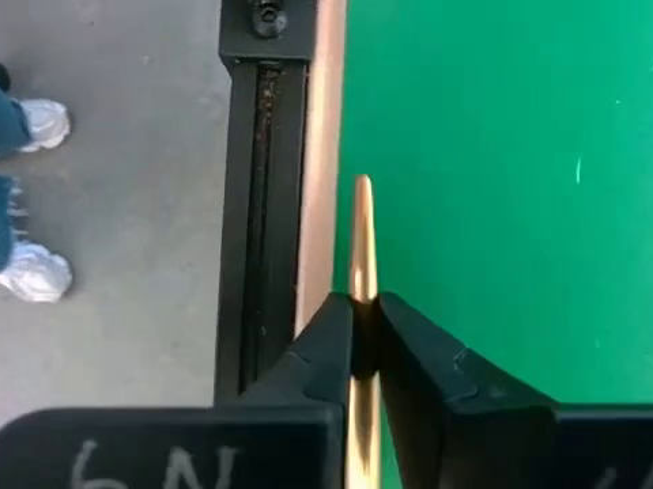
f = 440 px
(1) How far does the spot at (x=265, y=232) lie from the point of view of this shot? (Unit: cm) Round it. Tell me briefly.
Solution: Looks like 11 cm.
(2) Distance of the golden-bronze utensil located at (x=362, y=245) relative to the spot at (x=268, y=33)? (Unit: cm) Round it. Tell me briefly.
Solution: The distance is about 5 cm.
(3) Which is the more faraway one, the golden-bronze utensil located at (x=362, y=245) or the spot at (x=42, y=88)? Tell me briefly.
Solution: Probably the spot at (x=42, y=88).
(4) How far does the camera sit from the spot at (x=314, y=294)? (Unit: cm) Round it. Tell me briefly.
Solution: 10 cm.
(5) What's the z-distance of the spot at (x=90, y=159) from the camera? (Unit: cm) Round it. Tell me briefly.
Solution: It's about 72 cm away.
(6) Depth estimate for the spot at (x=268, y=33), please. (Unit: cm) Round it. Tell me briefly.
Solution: It's about 10 cm away.
